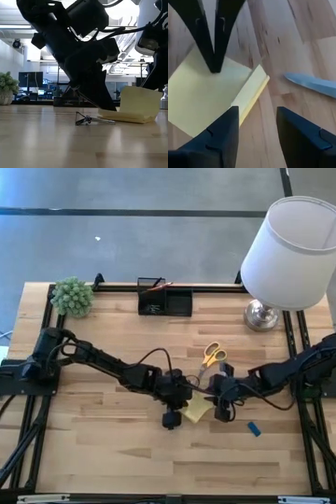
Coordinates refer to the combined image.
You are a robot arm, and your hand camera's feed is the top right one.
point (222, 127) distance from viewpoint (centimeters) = 7.5
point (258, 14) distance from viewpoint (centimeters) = 19.7
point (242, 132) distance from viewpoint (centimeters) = 14.7
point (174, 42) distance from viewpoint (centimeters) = 18.6
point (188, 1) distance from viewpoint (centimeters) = 12.0
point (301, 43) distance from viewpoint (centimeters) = 18.0
